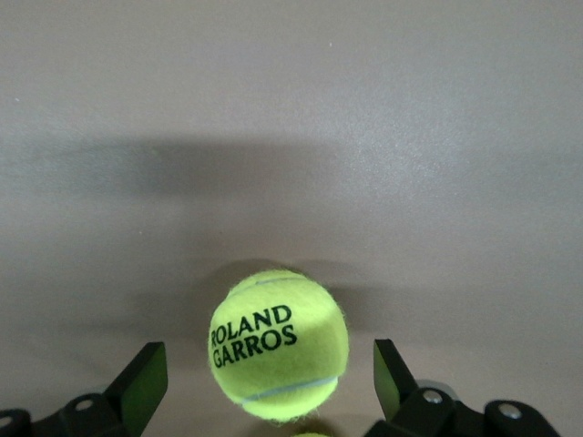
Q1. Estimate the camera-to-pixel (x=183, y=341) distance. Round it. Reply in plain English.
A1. Around 21 centimetres.

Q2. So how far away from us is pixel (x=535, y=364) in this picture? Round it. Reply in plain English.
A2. It's about 21 centimetres away.

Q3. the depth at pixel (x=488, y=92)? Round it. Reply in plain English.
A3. 19 centimetres.

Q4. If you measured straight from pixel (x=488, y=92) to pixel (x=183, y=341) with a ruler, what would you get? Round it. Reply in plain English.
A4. About 22 centimetres, straight-line.

